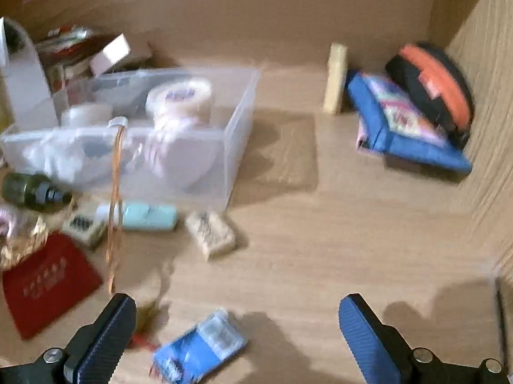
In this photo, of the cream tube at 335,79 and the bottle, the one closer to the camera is the bottle.
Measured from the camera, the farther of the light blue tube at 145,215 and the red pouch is the light blue tube.
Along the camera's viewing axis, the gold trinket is 0.19 m out.
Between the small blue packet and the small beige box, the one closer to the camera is the small blue packet.
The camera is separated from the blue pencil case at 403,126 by 0.23 m.
